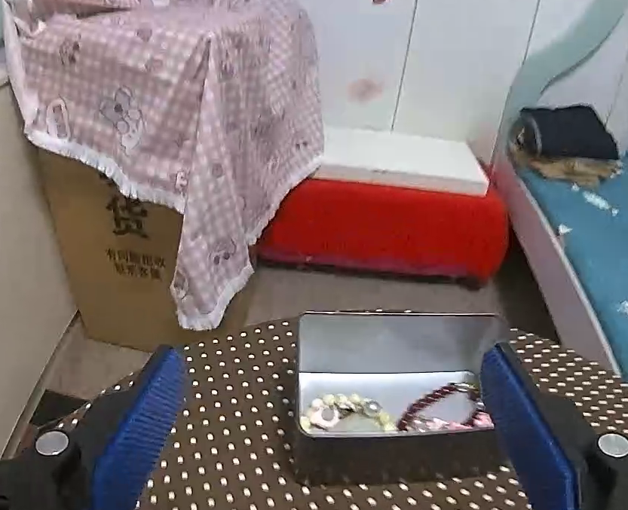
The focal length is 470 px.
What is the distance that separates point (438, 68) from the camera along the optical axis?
1410 mm

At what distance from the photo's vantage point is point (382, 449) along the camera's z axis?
0.800 feet

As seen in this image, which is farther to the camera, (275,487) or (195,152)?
(195,152)

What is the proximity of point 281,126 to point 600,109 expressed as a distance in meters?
1.168

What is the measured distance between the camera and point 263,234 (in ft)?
4.642

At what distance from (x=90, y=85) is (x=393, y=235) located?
945 millimetres

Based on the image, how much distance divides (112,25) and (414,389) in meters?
0.823

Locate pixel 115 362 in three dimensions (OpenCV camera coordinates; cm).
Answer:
(-54.3, 29.8, 117.6)

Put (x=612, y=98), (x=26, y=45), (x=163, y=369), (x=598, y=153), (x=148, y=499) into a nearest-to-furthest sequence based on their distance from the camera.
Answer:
1. (x=163, y=369)
2. (x=148, y=499)
3. (x=26, y=45)
4. (x=598, y=153)
5. (x=612, y=98)

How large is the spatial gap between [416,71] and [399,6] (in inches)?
8.97

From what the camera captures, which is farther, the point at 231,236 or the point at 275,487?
the point at 231,236

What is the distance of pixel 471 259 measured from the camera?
56.06 inches

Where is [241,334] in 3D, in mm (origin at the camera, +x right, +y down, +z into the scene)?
(-59, 65, 374)

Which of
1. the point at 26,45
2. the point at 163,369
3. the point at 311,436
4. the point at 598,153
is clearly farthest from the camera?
the point at 598,153

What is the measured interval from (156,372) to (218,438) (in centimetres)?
21.9

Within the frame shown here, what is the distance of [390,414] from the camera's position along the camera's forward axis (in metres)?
0.319

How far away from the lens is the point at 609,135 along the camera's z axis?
122.5 cm

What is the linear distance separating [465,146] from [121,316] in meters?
1.218

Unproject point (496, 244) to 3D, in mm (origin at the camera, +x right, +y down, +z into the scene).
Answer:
(568, -29, 1382)

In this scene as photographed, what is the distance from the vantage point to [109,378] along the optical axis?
1.134 m

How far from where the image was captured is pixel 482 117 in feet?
4.914

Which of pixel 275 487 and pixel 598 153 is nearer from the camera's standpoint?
pixel 275 487

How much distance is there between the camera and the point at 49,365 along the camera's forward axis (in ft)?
3.493
